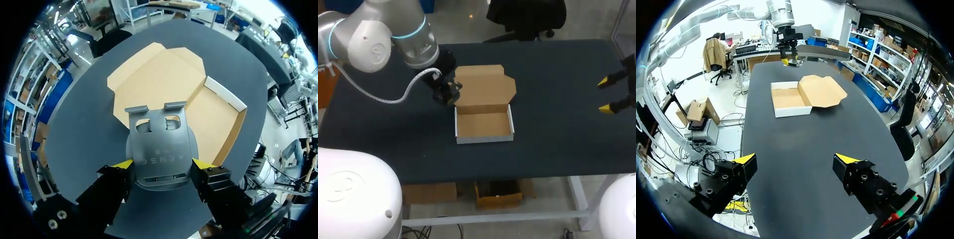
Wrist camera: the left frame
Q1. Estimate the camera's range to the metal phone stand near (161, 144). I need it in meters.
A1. Approximately 0.10 meters.

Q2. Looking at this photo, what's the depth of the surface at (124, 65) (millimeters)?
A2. Approximately 214 millimeters.

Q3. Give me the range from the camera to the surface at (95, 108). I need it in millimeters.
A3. Approximately 279 millimeters.

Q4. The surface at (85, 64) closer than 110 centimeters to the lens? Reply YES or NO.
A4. NO.

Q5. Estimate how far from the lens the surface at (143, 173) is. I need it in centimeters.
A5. Approximately 10 centimeters.

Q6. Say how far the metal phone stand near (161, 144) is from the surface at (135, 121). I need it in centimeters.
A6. Approximately 4 centimeters.

